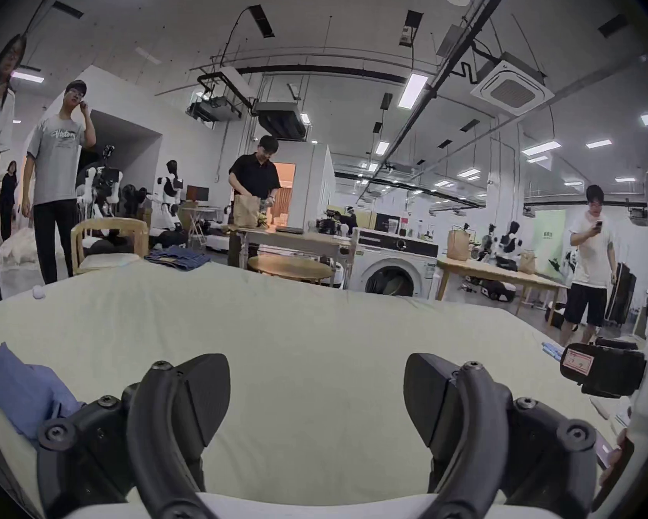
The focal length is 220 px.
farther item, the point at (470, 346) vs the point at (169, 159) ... the point at (169, 159)
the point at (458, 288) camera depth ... 13.0 feet
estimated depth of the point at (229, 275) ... 3.0 feet
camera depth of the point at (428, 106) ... 17.7 feet
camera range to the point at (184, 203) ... 13.8 feet
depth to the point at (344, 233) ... 9.3 feet
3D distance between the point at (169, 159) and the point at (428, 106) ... 24.5 feet
